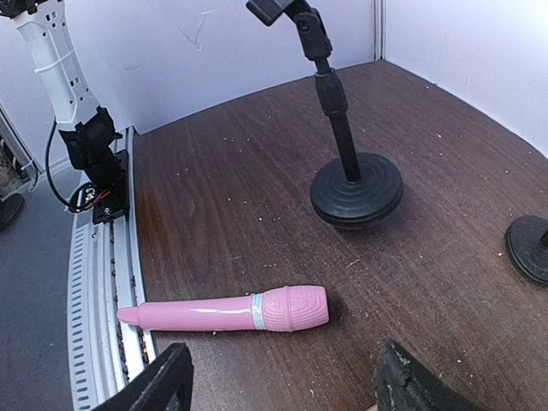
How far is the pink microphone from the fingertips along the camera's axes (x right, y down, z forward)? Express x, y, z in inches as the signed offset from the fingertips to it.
0.3, 1.6, 6.2
